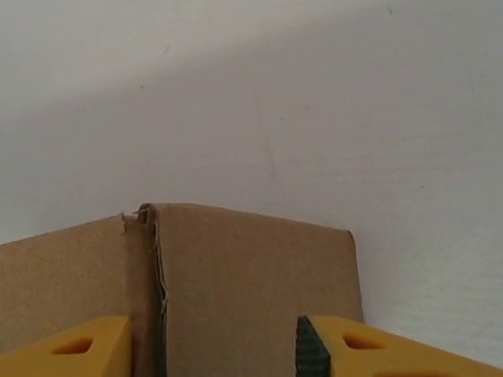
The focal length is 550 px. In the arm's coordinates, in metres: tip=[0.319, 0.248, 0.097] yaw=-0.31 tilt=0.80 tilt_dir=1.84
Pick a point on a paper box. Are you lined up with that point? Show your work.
Paper box: at (250, 280)
Spot straight below the gripper: (230, 347)
Error right in the image ≈ -0.004 m
Error up in the image ≈ 0.010 m
Image right, in the arm's axes = (cos(yaw), sin(yaw)) = (cos(-0.31), sin(-0.31)) = (0.952, -0.305)
Image up, in the arm's axes = (-sin(yaw), cos(yaw)) = (0.305, 0.952)
Move = error right × image right + error up × image up = -0.004 × (0.952, -0.305) + 0.010 × (0.305, 0.952) = (-0.001, 0.011) m
Target = tip + move = (0.319, 0.248) + (-0.001, 0.011) = (0.318, 0.259) m
Length of the move = √((-0.001)² + 0.011²) = 0.011 m
Lined up (within 0.02 m)? 0.011 < 0.02, so yes
